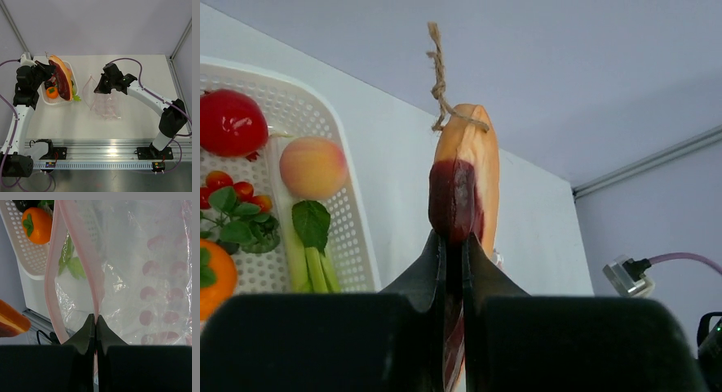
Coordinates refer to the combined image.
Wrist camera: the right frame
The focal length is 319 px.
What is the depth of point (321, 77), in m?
0.536
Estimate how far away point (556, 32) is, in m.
0.520
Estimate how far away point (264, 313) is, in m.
0.032
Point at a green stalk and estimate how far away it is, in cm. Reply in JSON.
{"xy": [310, 253], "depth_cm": 38.6}
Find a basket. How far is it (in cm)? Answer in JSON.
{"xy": [355, 237], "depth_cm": 40.1}
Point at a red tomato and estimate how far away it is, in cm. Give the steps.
Position in the image: (231, 122)
Edges: (234, 90), (234, 156)
Size in pixels = 156 - 90 = 66 px
Physical size ~ 7.3 cm
Distance = focal length * physical size / size in pixels = 319 * 7.3 / 66 = 35.3 cm
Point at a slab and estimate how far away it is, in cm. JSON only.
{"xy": [465, 163], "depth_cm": 12.6}
